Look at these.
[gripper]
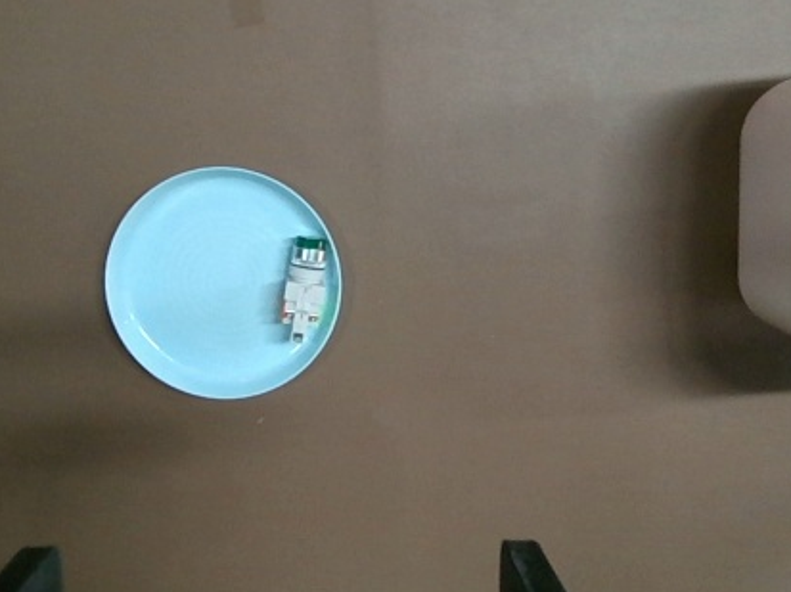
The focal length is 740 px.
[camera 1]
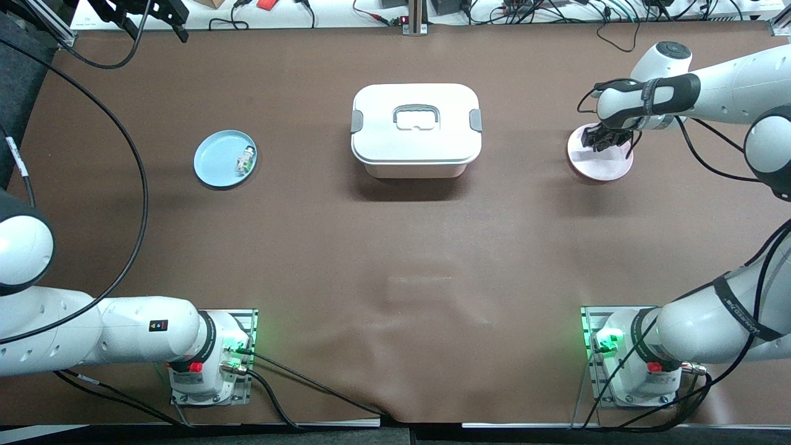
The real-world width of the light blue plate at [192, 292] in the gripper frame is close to 19 centimeters.
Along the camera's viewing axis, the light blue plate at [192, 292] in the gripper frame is 59 centimeters out.
